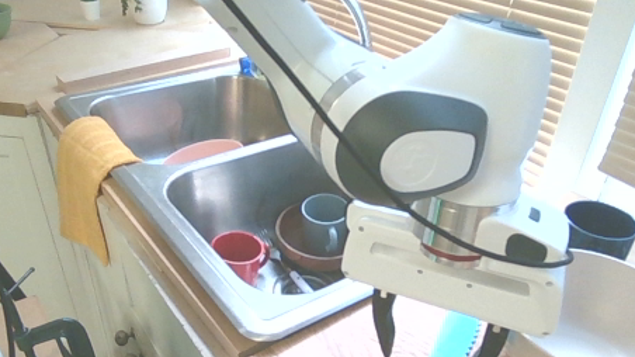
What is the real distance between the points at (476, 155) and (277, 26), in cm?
17.7
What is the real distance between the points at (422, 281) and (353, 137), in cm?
19.8
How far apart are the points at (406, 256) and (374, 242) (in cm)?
3.2
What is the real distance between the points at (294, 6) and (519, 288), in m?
0.295
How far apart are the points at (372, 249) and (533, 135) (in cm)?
17.4
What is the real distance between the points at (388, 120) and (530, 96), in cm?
11.0
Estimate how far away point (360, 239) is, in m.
0.525
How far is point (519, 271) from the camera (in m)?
0.452
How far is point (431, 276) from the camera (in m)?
0.505
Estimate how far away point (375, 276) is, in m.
0.536
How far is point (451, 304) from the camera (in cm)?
50.9
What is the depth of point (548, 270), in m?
0.442
